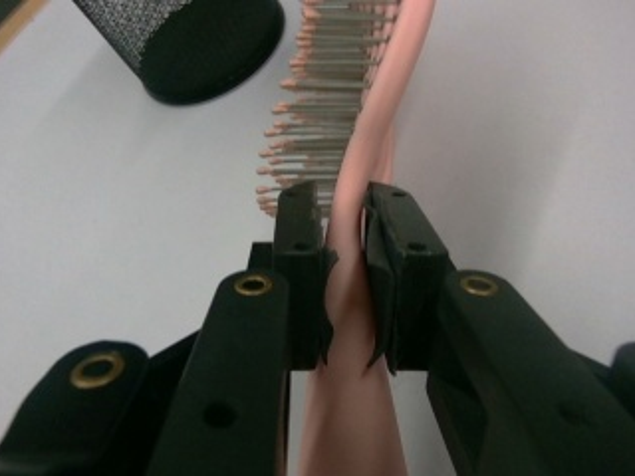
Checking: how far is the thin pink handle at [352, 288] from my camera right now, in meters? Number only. 0.09
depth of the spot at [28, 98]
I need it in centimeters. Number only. 27
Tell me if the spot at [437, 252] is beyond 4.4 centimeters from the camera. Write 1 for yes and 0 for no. 1
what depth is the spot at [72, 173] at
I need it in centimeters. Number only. 22
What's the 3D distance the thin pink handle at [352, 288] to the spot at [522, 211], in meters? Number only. 0.07
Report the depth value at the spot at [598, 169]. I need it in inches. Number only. 5
